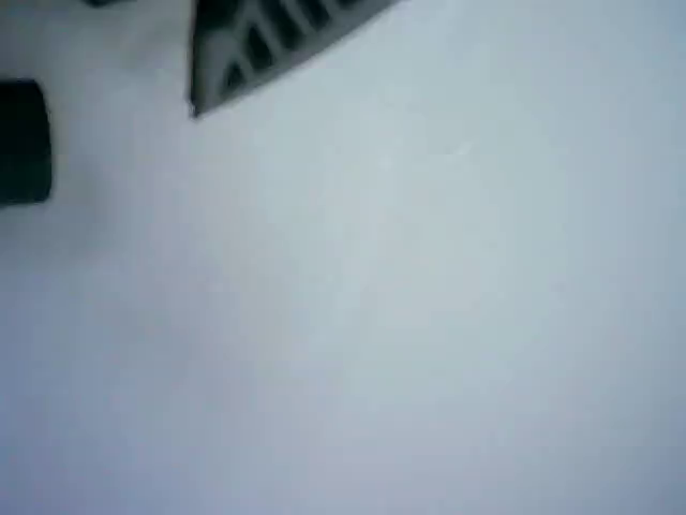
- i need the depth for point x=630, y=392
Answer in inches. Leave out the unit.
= 6.5
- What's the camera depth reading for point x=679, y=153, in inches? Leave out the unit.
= 6.4
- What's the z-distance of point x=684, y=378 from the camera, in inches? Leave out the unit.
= 6.2
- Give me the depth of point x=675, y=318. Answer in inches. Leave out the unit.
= 6.3
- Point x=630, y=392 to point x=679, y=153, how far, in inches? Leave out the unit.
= 3.2
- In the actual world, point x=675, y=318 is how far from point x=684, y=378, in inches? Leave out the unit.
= 0.8
